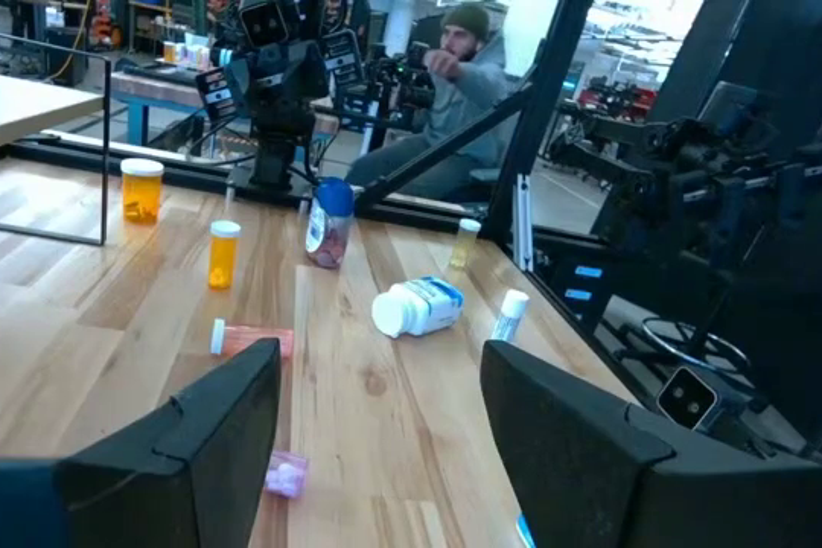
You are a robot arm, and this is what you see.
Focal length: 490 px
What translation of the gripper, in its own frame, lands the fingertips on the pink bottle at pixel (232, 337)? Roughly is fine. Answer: Go 10 cm to the left, 13 cm down and 27 cm forward.
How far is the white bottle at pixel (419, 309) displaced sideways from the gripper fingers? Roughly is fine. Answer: From here, 6 cm to the right.
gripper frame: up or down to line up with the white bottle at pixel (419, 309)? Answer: It's down in the gripper's frame.
